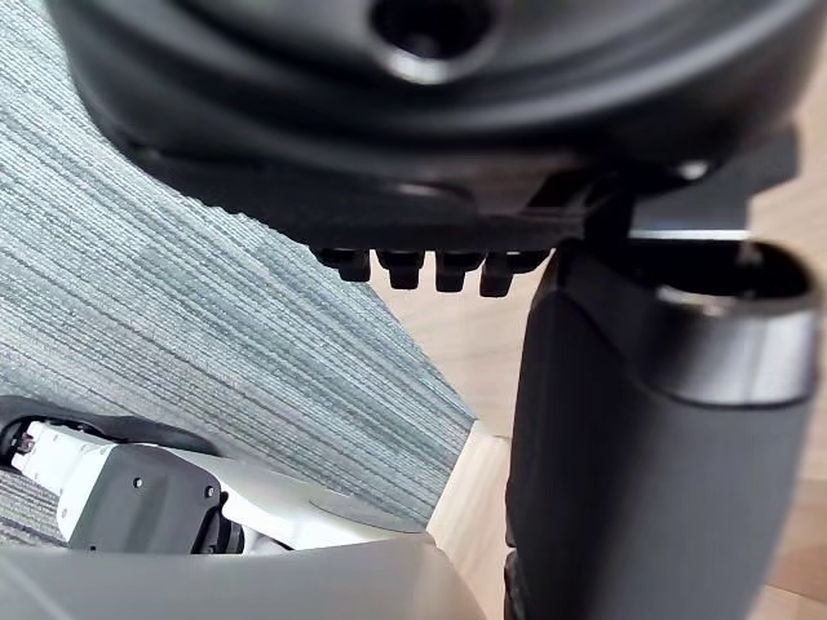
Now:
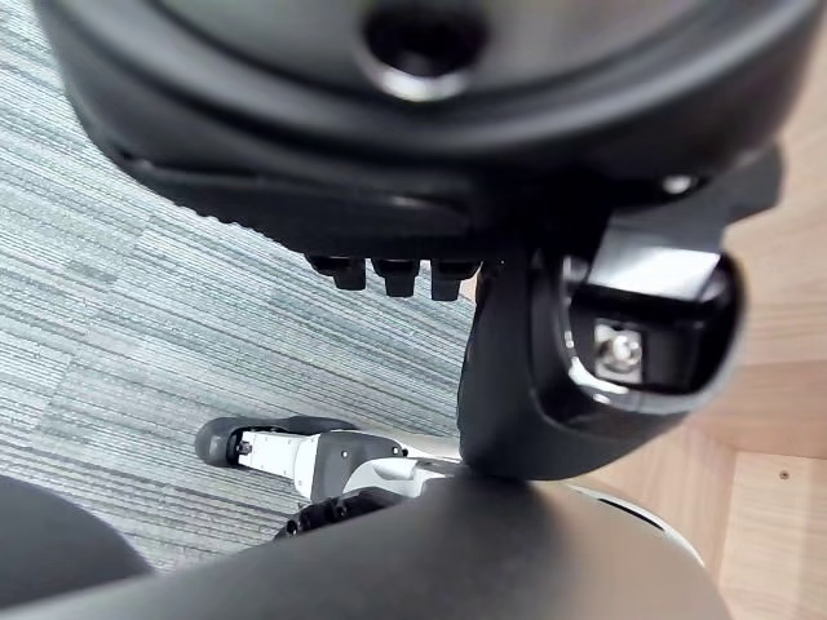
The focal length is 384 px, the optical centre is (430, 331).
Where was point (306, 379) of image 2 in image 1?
[160, 370]
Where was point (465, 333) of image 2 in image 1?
[387, 359]
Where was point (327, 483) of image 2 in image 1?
[98, 524]
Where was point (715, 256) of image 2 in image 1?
moved
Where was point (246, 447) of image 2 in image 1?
[27, 444]
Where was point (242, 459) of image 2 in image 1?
[16, 459]
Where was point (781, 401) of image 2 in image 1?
hidden
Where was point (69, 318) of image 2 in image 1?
out of view
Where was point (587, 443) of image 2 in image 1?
on the gripper
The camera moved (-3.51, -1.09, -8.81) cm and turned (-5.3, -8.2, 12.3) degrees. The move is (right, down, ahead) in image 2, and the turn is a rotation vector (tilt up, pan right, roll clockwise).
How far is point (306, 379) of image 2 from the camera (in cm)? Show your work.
In image 1: (160, 370)
Lens distortion: small
Without the rotation = (160, 370) rotated by (5.3, 8.2, -12.3) degrees = (246, 379)
Disparity in x = 246 - 306 = -60 px
Pixels from centre = 246 - 430 = -184 px
Depth = (focal length × move right - pixels from centre × move ahead) / disparity = (384 × (-3.51) - (-184) × (-8.81)) / (-60) = (-1347.84 - 1621.04) / (-60) = -2968.88 / (-60) = 49.5 cm
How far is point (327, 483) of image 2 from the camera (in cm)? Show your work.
In image 1: (98, 524)
Lens distortion: small
Without the rotation = (98, 524) rotated by (5.3, 8.2, -12.3) degrees = (232, 517)
Disparity in x = 232 - 327 = -95 px
Pixels from centre = 232 - 430 = -198 px
Depth = (focal length × move right - pixels from centre × move ahead) / disparity = (384 × (-3.51) - (-198) × (-8.81)) / (-95) = (-1347.84 - 1744.38) / (-95) = -3092.22 / (-95) = 32.5 cm
